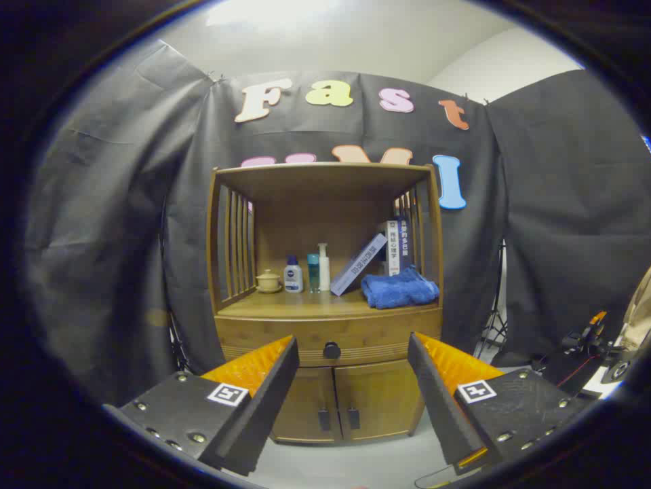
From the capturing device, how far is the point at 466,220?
891mm

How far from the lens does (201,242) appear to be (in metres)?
0.803

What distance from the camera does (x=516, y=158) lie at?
0.812 metres

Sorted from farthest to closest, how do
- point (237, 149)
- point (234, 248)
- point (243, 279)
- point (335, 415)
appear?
point (237, 149), point (243, 279), point (234, 248), point (335, 415)

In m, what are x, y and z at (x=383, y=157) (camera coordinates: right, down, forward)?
(0.235, -0.428, 0.862)

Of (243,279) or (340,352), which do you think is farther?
(243,279)

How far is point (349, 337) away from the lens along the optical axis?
0.455 m

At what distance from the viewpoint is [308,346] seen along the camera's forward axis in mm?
453

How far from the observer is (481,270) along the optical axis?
2.975 feet

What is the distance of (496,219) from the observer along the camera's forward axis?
0.912m

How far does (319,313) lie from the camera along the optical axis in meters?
0.497

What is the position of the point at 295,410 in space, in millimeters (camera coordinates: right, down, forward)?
(-103, 498, 426)

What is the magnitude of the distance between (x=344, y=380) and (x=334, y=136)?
38.65 inches

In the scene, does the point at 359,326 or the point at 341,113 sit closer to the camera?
the point at 359,326

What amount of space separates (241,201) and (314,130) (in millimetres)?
467

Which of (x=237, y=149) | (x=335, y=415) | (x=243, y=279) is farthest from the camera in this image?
(x=237, y=149)

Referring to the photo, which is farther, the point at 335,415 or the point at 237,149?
the point at 237,149

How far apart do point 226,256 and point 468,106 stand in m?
1.585

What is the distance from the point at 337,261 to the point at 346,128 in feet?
2.156

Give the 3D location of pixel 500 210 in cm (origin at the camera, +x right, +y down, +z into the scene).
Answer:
(92.5, -22.3, 90.8)

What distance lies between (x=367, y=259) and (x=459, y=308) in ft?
2.086

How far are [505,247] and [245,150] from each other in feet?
4.569

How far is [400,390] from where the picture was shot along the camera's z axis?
1.426 ft
